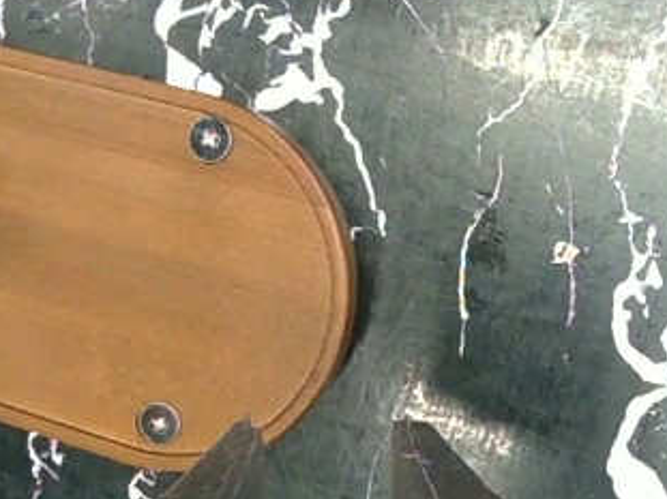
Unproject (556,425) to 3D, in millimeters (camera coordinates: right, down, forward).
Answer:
(60, 48, 248)

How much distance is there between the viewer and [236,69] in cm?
26.4

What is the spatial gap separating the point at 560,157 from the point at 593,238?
23 mm

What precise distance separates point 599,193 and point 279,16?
99mm

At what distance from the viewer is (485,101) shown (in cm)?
24.8

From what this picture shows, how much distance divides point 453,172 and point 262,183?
0.171ft

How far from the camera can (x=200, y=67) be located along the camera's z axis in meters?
0.266

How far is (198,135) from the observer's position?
23.8 centimetres

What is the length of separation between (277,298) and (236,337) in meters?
0.015

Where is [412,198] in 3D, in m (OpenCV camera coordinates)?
(0.021, -0.014, 0.254)

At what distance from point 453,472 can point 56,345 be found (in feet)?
0.540

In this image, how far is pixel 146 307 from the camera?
24.5cm

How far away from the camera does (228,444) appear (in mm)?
129

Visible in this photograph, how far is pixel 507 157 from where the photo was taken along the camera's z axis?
247 mm

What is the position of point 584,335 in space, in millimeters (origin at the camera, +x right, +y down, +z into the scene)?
(66, 23, 245)

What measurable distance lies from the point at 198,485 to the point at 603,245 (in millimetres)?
160

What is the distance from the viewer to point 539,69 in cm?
24.4

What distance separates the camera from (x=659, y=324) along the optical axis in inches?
9.45
